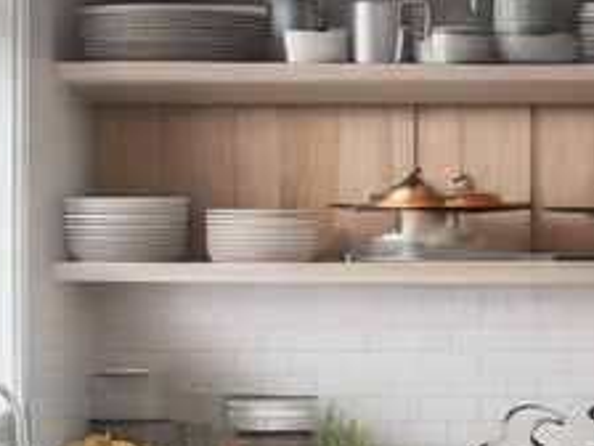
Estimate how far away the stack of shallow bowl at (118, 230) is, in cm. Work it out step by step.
Endpoints: (63, 229), (189, 229)
Actual span ≈ 35.4 cm
Apparent span = 189 - 63 = 126 px
Focal length ≈ 2110 px
Depth = focal length * actual span / apparent span = 2110 * 35.4 / 126 = 592.8 cm
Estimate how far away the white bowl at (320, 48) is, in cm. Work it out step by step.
Endpoints: (284, 47), (350, 45)
Actual span ≈ 18.6 cm
Apparent span = sqrt((350 - 284)^2 + (47 - 45)^2) = 66 px
Depth = focal length * actual span / apparent span = 2110 * 18.6 / 66 = 594.6 cm
